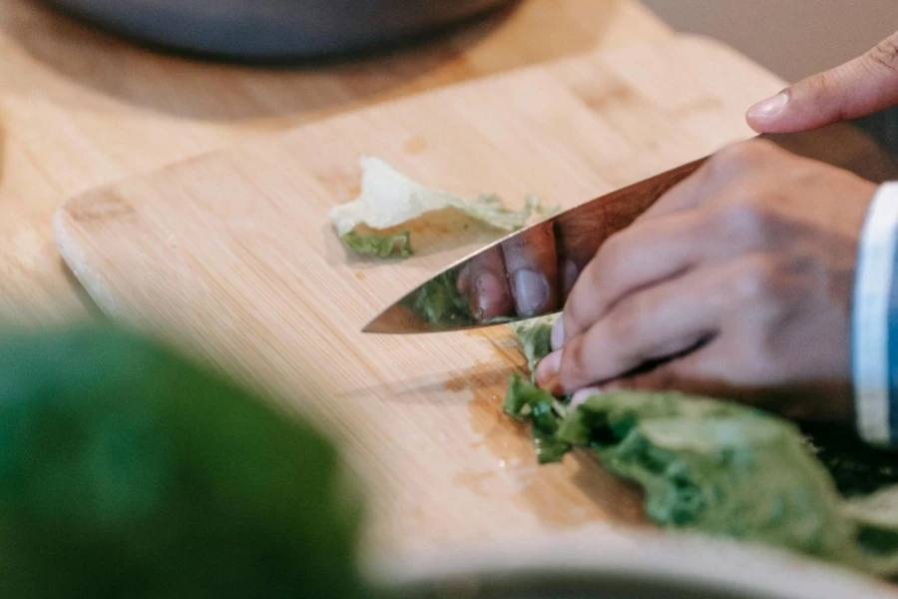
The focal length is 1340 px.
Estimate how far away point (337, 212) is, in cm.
60.4
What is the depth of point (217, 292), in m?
0.568
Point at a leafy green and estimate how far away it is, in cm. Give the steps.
Position in the image: (409, 206)
Endpoints: (329, 214), (549, 212)
Size in pixels = √((549 − 329)² + (214 − 212)²) = 220 px
True size ≈ 10.0 cm
Depth = focal length × true size ÷ size in pixels = 1340 × 10.0 ÷ 220 = 60.9 cm
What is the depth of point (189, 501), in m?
0.271
